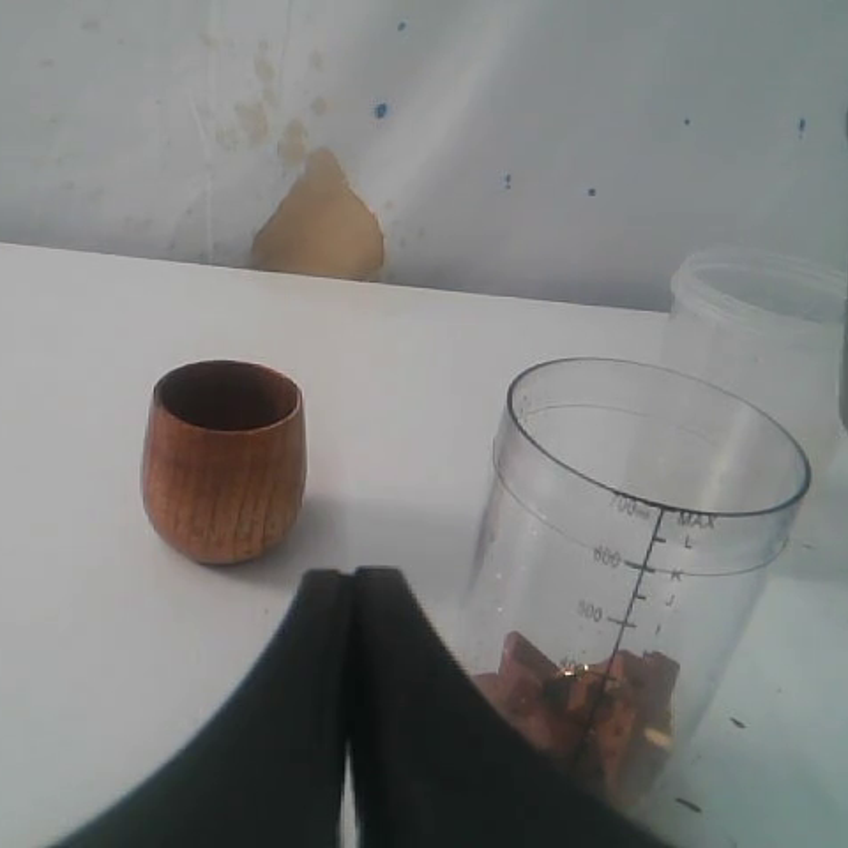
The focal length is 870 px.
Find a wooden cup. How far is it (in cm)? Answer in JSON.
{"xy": [225, 440], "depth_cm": 34.2}
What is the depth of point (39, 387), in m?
0.515
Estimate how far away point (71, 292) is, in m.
0.649
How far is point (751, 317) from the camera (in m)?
0.394
